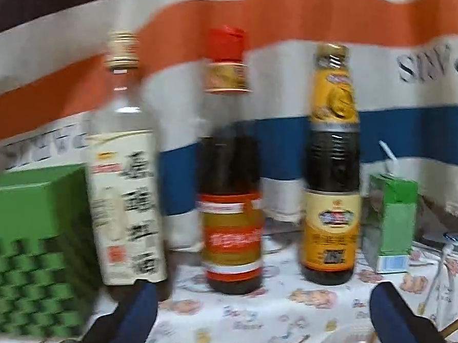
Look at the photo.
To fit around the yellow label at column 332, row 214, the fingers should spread 5.5 centimetres.
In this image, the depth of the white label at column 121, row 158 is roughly 25.0 centimetres.
